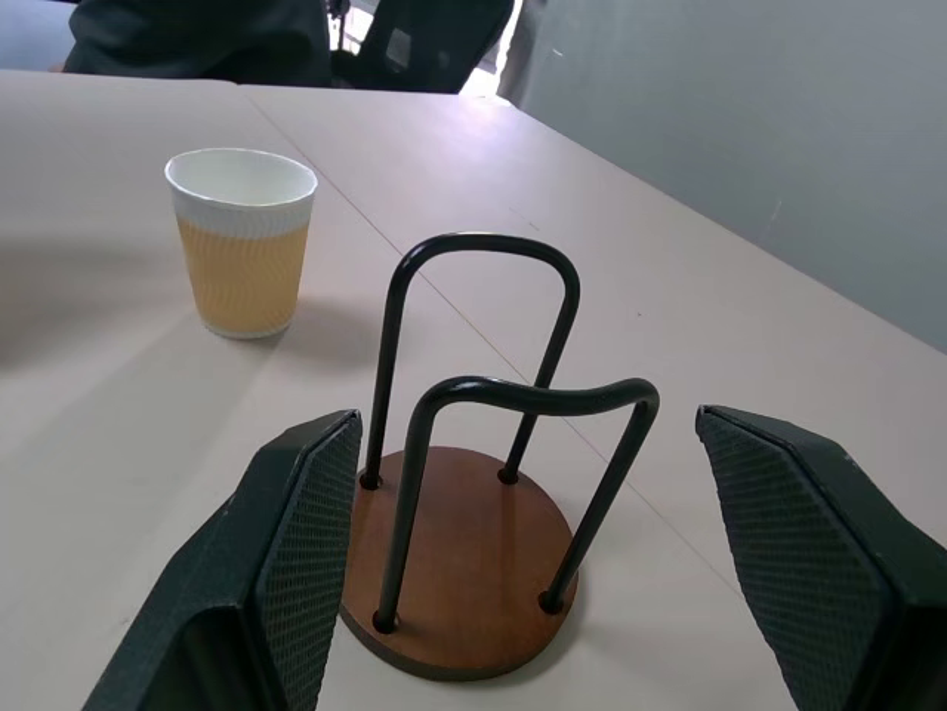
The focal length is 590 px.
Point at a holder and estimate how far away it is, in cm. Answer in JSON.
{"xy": [465, 505], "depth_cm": 25.4}
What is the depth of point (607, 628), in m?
0.23
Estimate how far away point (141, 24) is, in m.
0.84
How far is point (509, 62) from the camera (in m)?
1.27
